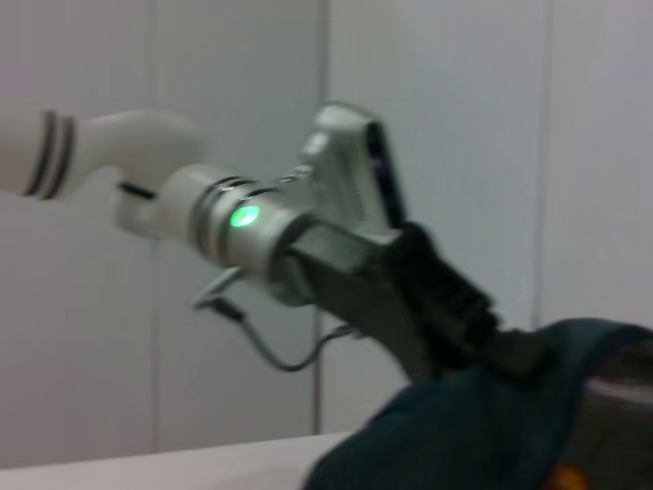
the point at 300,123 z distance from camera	137.5 cm
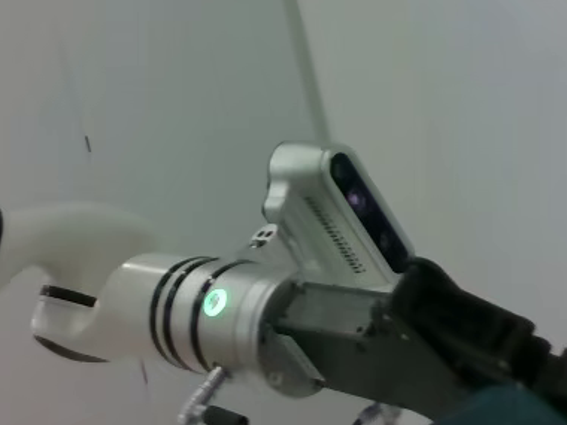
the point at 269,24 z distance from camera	143.5 cm
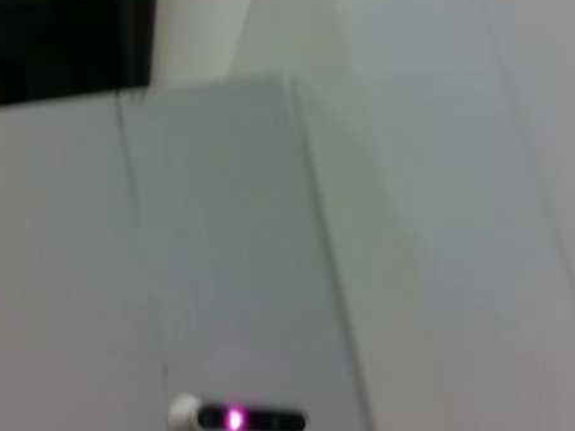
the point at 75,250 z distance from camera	155.3 cm
